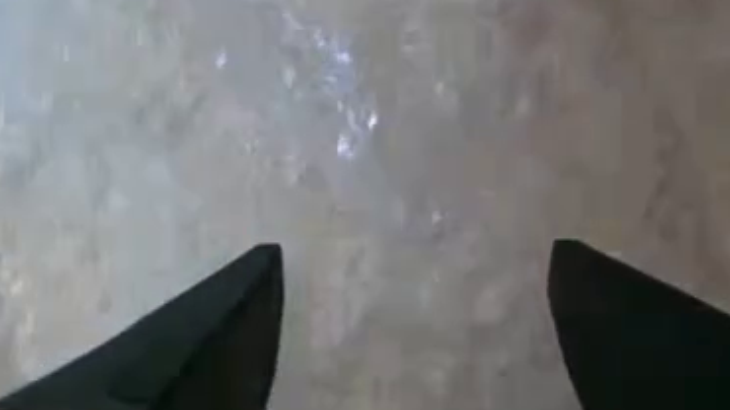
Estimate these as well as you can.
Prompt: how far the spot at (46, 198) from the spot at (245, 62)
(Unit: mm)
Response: The distance is about 77 mm.

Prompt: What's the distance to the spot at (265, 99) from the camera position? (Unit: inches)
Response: I'd estimate 7.5 in.

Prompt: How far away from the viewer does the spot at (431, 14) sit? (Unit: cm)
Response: Around 18.3 cm.

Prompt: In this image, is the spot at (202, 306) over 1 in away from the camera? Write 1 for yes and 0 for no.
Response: 1

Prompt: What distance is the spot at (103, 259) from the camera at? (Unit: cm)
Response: I'd say 18.7 cm.

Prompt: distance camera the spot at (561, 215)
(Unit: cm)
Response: I'd say 14.5 cm.

